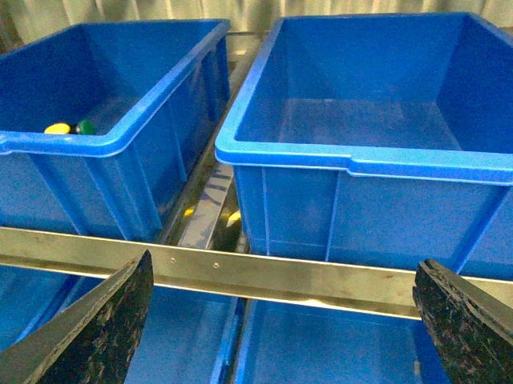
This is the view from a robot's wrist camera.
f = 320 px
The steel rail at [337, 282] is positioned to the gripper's right.
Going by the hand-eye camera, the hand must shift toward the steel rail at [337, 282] down.
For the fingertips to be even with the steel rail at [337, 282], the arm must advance 18 cm.
